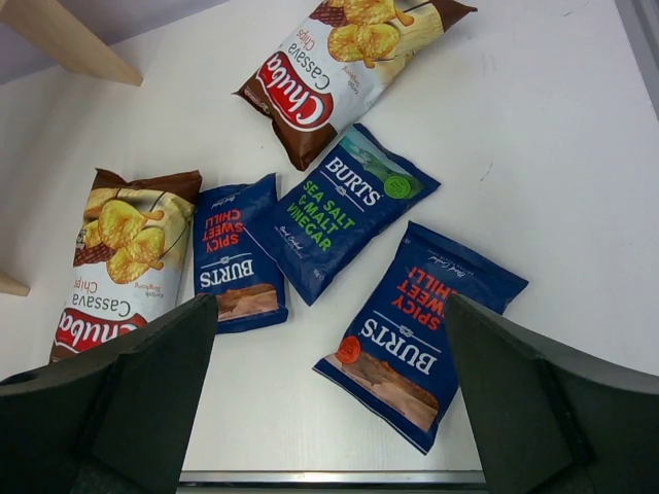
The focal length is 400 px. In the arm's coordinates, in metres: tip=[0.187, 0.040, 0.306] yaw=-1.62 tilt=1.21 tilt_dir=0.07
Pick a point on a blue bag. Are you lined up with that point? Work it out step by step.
Blue bag: at (392, 362)
Going straight down, the gripper lands at: (421, 353)
Offset right in the picture ~ -0.028 m
Offset up in the picture ~ -0.008 m
Picture right, in the arm's axes = (cos(yaw), sin(yaw)) = (cos(-1.62), sin(-1.62)) = (-0.049, -0.999)
Picture up, in the arm's axes = (-sin(yaw), cos(yaw)) = (0.999, -0.049)
Move = offset right * picture right + offset up * picture up = -0.028 * (-0.049, -0.999) + (-0.008) * (0.999, -0.049) = (-0.007, 0.028) m
Target = tip + move = (0.187, 0.040) + (-0.007, 0.028) = (0.180, 0.068) m
Distance to move = sqrt((-0.007)**2 + 0.028**2) = 0.029 m
Lined up (within 0.02 m)? 0.029 >= 0.02, so no
